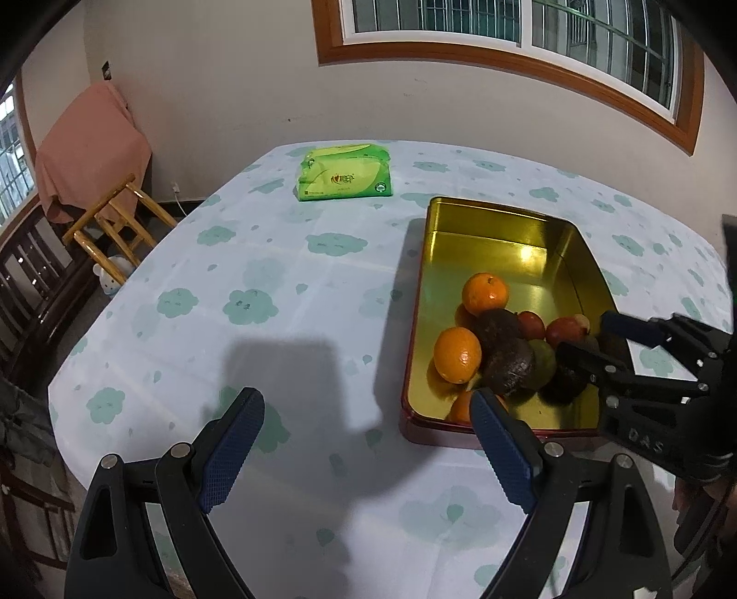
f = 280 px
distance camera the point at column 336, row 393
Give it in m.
Roughly 0.203 m.
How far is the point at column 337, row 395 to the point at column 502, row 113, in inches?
Close to 41.2 in.
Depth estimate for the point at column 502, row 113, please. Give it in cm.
Approximately 72.5 cm.
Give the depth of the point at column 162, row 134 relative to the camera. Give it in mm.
Roughly 1211 mm from the viewpoint.
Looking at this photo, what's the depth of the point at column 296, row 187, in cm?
I'd say 42.4 cm.
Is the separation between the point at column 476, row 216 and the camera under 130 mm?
No
